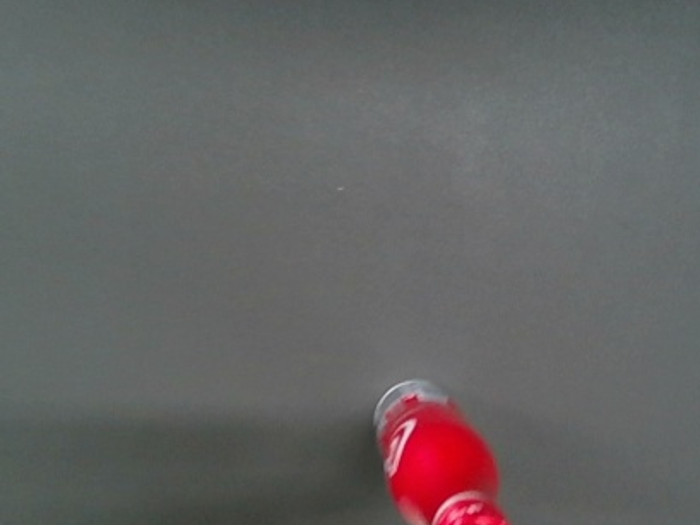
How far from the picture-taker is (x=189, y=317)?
39.5cm

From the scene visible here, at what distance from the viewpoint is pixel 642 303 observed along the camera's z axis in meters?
0.407

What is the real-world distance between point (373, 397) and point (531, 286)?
11.9cm

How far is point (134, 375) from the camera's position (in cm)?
39.4

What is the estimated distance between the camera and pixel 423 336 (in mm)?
401

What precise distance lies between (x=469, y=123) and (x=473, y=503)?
0.239 metres

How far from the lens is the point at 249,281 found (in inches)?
15.59

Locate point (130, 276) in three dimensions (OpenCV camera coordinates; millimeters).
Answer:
(-127, 9, 393)

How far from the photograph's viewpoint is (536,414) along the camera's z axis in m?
0.406

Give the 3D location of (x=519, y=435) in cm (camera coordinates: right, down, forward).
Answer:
(10.8, 11.0, 40.5)

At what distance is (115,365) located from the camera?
1.292 ft

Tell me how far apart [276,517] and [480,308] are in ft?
0.592

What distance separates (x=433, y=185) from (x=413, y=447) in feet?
0.554

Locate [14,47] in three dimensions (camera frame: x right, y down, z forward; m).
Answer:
(-0.185, -0.119, 0.387)

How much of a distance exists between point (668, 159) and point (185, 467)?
35.3 centimetres

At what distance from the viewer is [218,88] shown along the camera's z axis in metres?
0.393

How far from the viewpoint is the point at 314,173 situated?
0.396m

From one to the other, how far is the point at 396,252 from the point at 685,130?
196 millimetres
